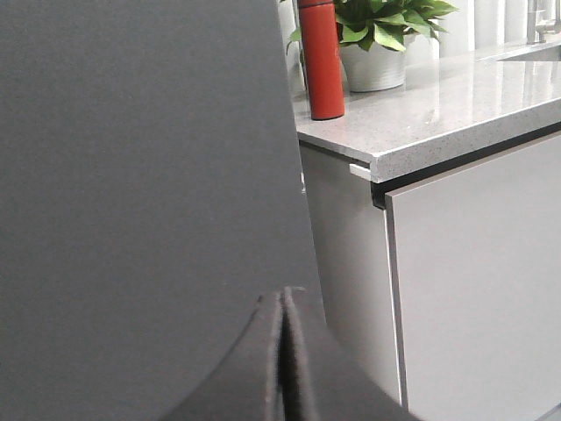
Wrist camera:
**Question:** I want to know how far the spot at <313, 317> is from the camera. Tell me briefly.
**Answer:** About 3.8 inches.

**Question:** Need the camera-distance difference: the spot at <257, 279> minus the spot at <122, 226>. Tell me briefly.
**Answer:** 3.7 inches more distance.

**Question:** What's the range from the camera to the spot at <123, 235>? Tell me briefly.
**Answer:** Roughly 15.9 inches.

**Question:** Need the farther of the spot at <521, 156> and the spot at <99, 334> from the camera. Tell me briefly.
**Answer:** The spot at <521, 156> is the farther one.

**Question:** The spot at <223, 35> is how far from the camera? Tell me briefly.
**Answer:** About 15.7 inches from the camera.

